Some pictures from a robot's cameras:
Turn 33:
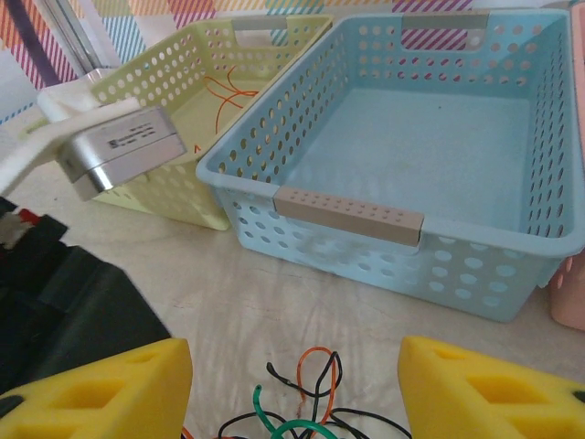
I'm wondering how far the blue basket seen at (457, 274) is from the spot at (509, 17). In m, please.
0.278m
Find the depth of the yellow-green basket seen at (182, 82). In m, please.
0.484m
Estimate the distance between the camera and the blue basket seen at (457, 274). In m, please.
0.193m
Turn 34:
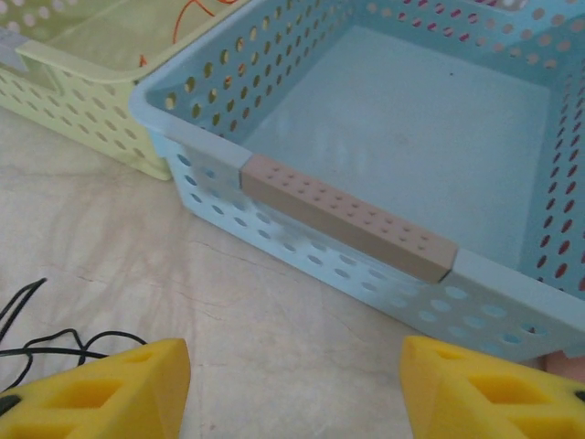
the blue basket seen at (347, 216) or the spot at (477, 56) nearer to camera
The blue basket seen at (347, 216)
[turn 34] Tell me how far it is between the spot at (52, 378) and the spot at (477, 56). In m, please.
0.378m
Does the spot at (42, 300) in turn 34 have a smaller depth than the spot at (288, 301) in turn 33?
Yes
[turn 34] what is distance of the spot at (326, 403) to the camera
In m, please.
0.164m
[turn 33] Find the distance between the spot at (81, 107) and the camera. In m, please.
0.144m
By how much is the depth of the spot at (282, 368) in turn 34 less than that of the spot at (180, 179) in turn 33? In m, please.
0.093m
